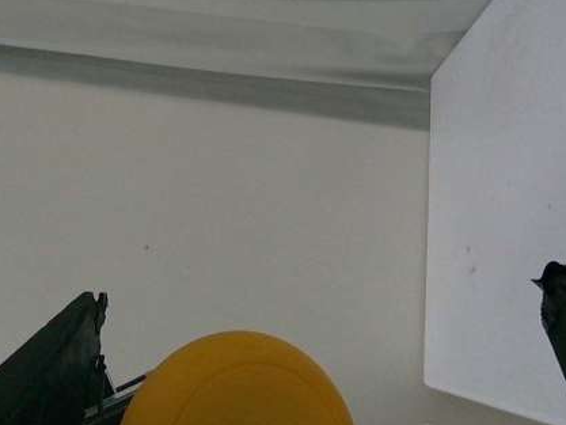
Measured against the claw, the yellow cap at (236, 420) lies left.
